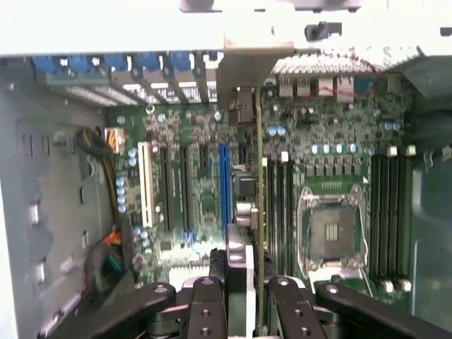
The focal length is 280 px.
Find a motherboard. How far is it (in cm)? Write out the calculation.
Pixel: (336, 151)
Opposite edges: (116, 183), (409, 192)
Size in pixels = sqrt((409 - 116)^2 + (192 - 183)^2) = 293 px
True size ≈ 31.7 cm
Distance from the camera = focal length * true size / size in pixels = 280 * 31.7 / 293 = 30.3 cm
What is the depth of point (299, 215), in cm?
30.1
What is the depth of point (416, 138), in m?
0.29
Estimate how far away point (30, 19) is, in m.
0.13
